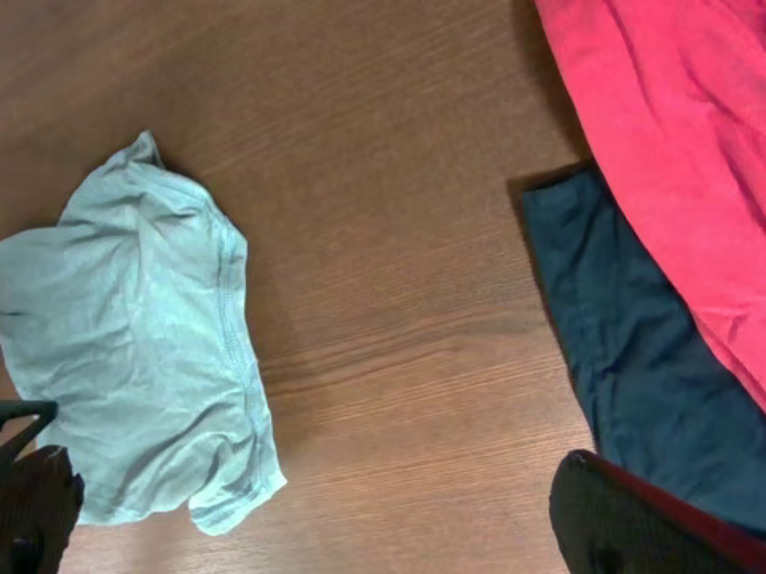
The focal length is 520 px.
left or right of the jaws: the salmon-pink cloth garment at (696, 74) Right.
10 cm forward along the gripper axis — would that still leave it short of the salmon-pink cloth garment at (696, 74)? Yes or no? Yes.
In gripper-forward terms, how far away is the navy cloth garment at (682, 429) from the tips? Around 16.7 cm.
need to line the fingers up with the navy cloth garment at (682, 429), which way, left or right? Right.
For the salmon-pink cloth garment at (696, 74), give the up-or-down offset from the gripper's boresight in the wrist image. 6.1 cm up.
